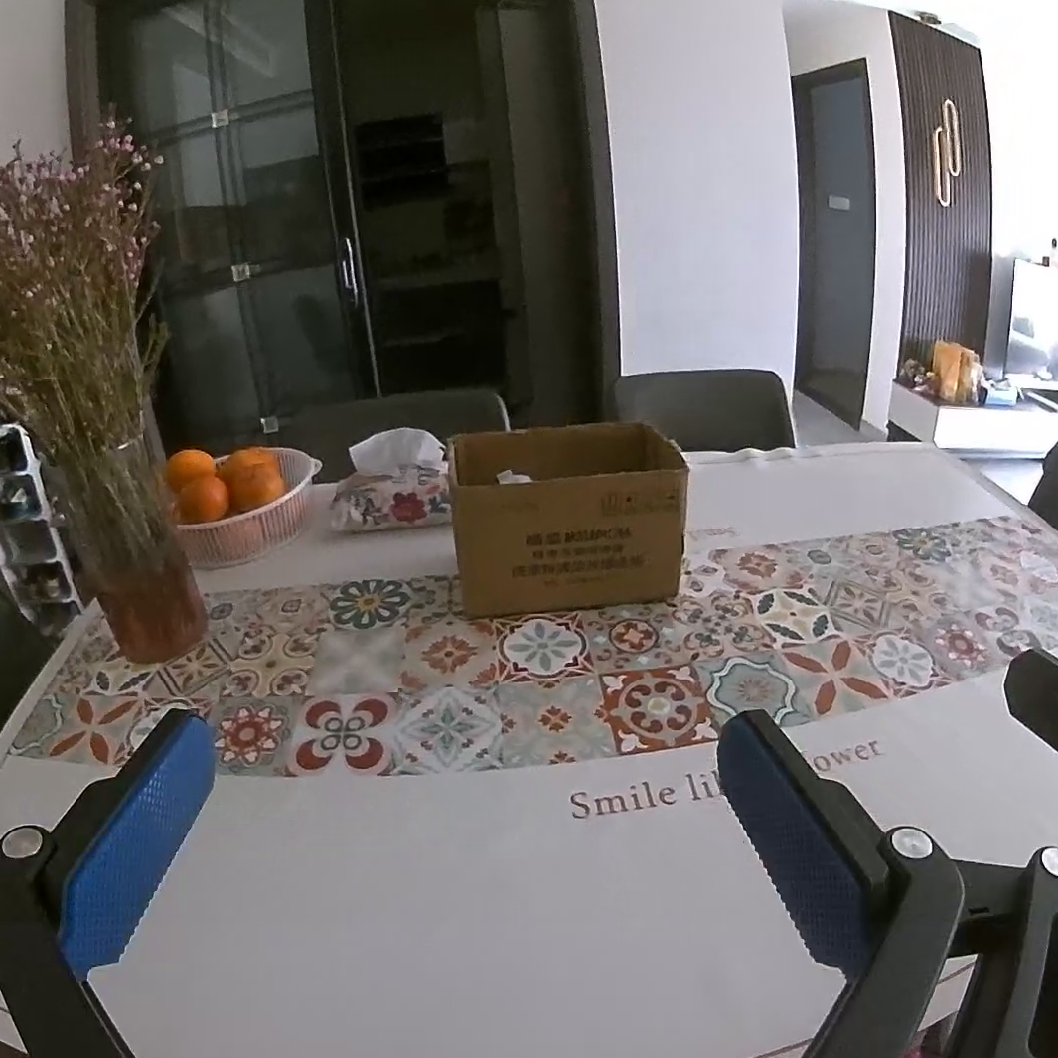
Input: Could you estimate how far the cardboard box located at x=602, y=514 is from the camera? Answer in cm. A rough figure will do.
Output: It's roughly 57 centimetres from the lens.
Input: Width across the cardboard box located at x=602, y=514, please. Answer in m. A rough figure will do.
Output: 0.23 metres
